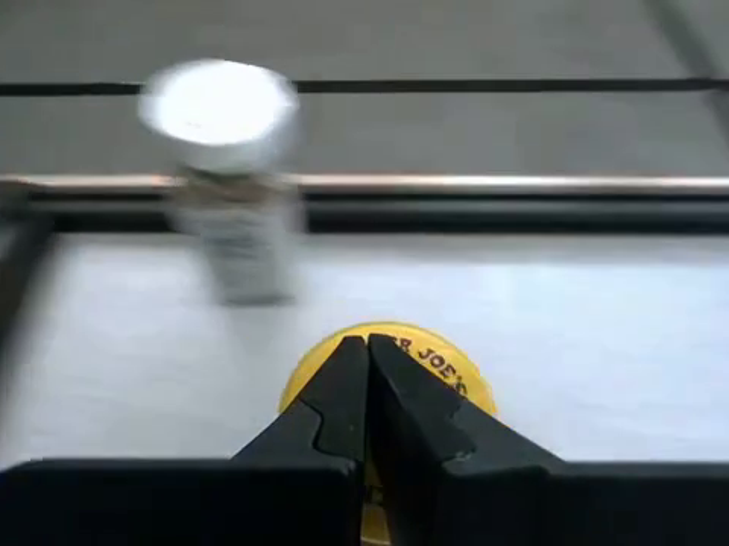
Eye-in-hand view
Operator: Length of the straight line joining the spot at pixel 172,252 and the white-lidded jar at pixel 228,181 (metres)?
Robot: My estimate is 0.108 m.
Operator: Would you say the white-lidded jar at pixel 228,181 is behind the spot at pixel 134,208, depth-wise, from the camera's view? True or false?
Robot: false
Operator: How far would I have to move to get from the spot at pixel 15,305 to the spot at pixel 228,311 in a straight line (metres)?
Robot: Just about 0.104 m.
Operator: Estimate depth: the spot at pixel 722,208. Measure in metres.
Robot: It's about 0.272 m away.
Operator: Which is farther out, the spot at pixel 360,234 or the spot at pixel 609,137?
Robot: the spot at pixel 609,137
Operator: In this picture, how far from the camera is the spot at pixel 228,311 (metres)?
Robot: 0.242 m.
Operator: Please tell me the depth of the spot at pixel 15,305 as seen from the camera. Measure in metres.
Robot: The camera is 0.228 m from the spot at pixel 15,305.
Operator: What distance is the spot at pixel 172,252 from the camera at (metres)?
Robot: Maybe 0.259 m.
